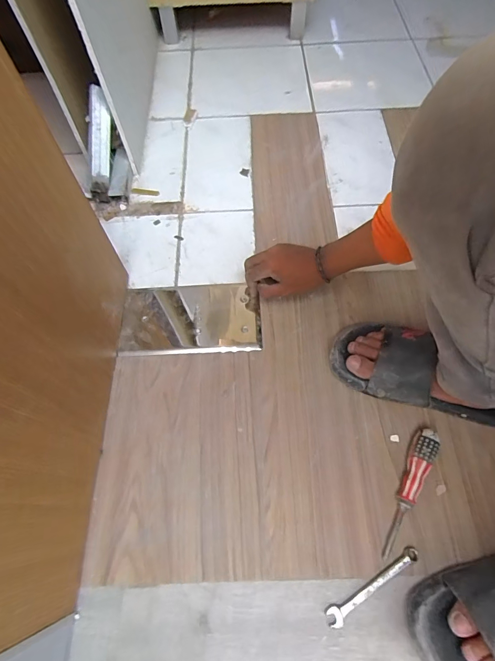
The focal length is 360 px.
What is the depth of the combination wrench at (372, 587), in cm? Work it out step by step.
Edges: (328, 622), (413, 547)
Actual span across the line of sight ~ 14.1 cm
Span in the image = sqrt((413 - 328)**2 + (622 - 547)**2) = 113 px
Depth = focal length * actual span / span in the image = 360 * 14.1 / 113 = 44.9 cm
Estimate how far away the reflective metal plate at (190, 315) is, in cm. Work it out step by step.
Edges: (123, 323), (261, 316)
Actual span across the line of sight ~ 23.3 cm
Span in the image = sqrt((261 - 123)**2 + (323 - 316)**2) = 138 px
Depth = focal length * actual span / span in the image = 360 * 23.3 / 138 = 60.8 cm
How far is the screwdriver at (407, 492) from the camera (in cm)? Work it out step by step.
Edges: (430, 428), (387, 558)
Actual span across the line of sight ~ 18.1 cm
Span in the image = sqrt((430 - 387)**2 + (558 - 428)**2) = 137 px
Depth = focal length * actual span / span in the image = 360 * 18.1 / 137 = 47.6 cm
